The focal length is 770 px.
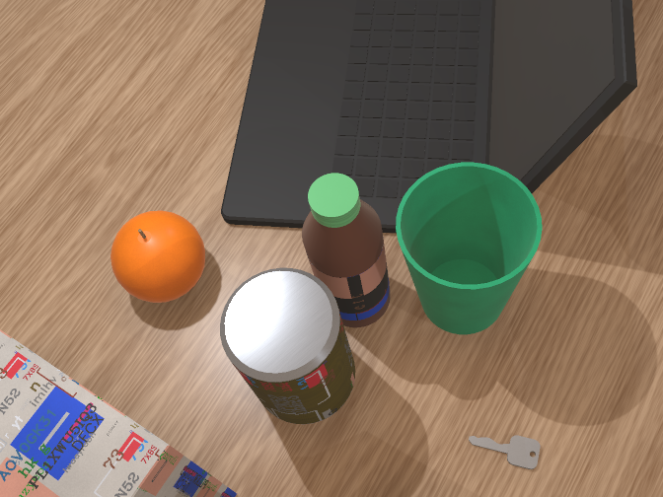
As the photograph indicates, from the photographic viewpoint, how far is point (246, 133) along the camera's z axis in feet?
2.137

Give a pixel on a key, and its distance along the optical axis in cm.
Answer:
[513,450], 51.8 cm

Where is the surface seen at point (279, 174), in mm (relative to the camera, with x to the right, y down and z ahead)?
(-42, -61, 629)

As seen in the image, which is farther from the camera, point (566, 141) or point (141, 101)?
point (141, 101)

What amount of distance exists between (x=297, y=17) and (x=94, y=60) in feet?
0.644

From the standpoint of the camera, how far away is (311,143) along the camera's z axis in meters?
0.639

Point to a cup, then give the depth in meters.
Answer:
(467, 242), 0.564 meters

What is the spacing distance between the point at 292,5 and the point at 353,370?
357 mm

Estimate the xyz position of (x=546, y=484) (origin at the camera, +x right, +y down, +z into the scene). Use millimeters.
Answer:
(142, 156, 508)

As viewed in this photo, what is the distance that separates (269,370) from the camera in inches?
17.75

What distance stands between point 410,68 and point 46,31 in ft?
1.183

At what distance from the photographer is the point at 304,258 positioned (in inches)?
23.82

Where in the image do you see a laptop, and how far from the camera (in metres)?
(419, 95), 0.647 metres

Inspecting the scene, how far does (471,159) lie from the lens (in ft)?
2.009

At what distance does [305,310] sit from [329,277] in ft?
0.134

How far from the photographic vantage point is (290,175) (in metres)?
0.627

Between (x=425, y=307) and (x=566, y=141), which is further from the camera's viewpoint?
(x=425, y=307)

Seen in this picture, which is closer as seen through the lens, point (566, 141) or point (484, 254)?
point (566, 141)

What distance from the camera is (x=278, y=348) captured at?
45.6 cm

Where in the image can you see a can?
(289, 344)

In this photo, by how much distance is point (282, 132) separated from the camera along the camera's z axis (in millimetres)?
647
